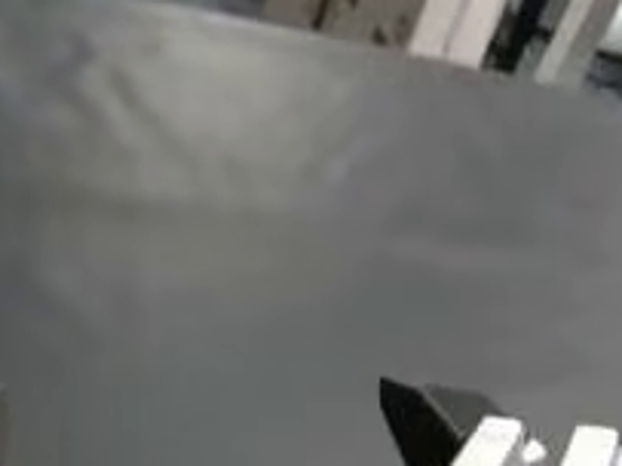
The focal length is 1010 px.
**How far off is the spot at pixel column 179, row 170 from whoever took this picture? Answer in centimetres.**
42.0 cm.

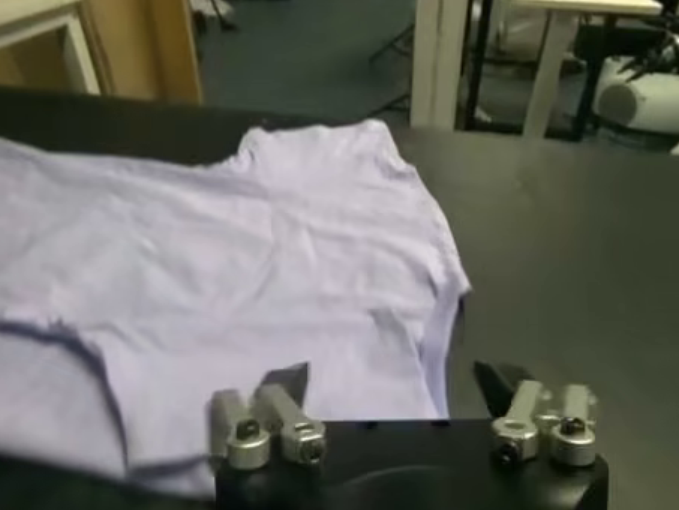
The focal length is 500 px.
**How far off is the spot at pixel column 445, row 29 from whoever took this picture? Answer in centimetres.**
112.0 cm.

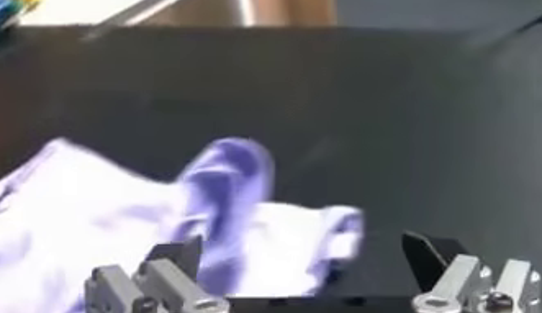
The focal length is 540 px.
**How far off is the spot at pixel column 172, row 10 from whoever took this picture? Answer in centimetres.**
251.6 cm.

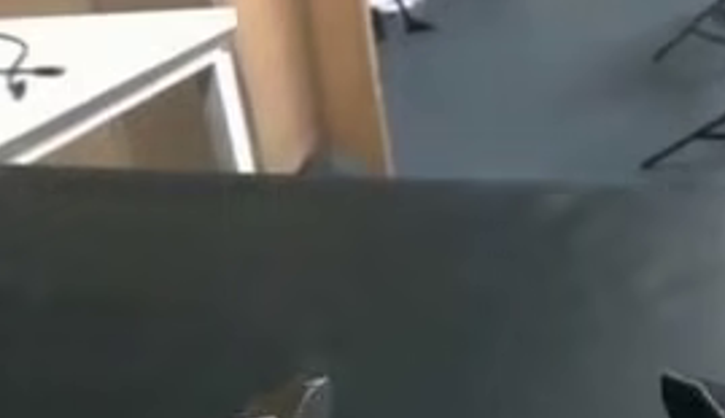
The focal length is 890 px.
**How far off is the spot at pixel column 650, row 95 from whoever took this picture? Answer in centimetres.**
301.5 cm.

